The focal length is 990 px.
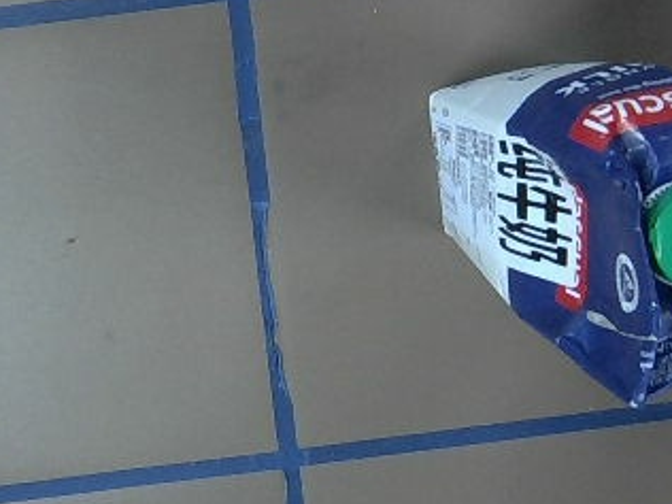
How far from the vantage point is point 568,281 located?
347 mm

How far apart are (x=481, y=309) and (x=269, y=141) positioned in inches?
5.37

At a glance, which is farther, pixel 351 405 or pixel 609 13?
pixel 351 405

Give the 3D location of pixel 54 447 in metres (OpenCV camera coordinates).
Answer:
(-0.143, 0.099, 0.499)

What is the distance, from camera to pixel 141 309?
482 millimetres

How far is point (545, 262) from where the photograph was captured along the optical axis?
1.175 ft

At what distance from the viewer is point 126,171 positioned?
46.1 cm

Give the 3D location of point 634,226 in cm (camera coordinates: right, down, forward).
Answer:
(8.6, -0.8, 29.5)

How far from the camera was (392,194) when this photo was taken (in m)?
0.48

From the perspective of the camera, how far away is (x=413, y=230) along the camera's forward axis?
486 mm

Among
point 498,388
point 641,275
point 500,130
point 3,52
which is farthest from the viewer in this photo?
point 498,388

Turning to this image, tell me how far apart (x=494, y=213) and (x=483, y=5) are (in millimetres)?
124

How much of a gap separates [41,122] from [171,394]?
0.15 metres

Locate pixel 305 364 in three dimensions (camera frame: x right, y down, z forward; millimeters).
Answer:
(-16, 56, 501)

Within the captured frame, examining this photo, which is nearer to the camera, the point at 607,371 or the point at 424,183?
the point at 607,371

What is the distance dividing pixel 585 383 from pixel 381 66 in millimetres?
195

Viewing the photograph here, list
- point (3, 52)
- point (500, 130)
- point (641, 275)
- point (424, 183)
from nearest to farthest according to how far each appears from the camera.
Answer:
1. point (641, 275)
2. point (500, 130)
3. point (3, 52)
4. point (424, 183)

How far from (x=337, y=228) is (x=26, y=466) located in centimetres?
19.9

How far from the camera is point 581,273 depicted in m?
0.34

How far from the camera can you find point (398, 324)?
50.0cm

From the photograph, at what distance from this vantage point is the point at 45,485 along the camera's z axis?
19.86 inches

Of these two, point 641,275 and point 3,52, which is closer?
point 641,275

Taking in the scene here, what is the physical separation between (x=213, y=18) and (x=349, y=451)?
0.23m
